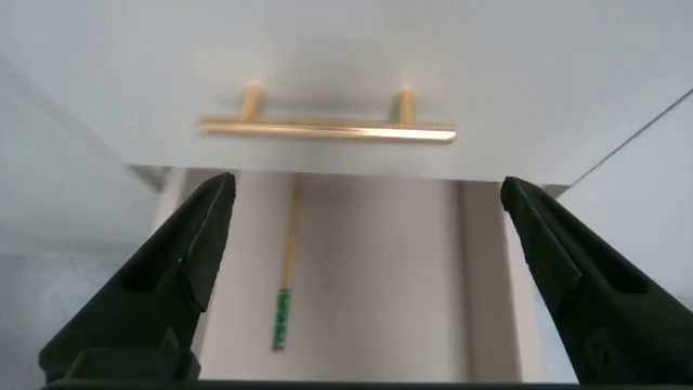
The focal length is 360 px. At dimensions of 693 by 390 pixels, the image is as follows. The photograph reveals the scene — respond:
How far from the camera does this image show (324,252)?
48.8 centimetres

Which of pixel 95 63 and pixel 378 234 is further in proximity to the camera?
pixel 378 234

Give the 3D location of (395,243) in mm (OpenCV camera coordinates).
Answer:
(70, 68, 487)

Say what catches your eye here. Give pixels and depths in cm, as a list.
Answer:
- chopsticks (286, 270): 47.8 cm

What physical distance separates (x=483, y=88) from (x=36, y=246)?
66.4cm

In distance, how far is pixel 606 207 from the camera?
36.2cm

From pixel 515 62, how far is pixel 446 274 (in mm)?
327

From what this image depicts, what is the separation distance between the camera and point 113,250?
0.552m

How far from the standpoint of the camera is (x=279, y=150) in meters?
0.280

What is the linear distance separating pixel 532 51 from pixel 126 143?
0.947ft

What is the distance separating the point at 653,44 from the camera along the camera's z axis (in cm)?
18.1

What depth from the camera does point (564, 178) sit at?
310 millimetres

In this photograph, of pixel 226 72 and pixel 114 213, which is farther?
pixel 114 213

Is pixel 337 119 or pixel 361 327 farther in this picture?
pixel 361 327

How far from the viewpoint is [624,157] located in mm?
277

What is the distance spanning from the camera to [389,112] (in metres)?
0.234

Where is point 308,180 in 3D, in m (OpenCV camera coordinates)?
(-0.055, -0.020, 0.534)

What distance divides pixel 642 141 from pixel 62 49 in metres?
0.383
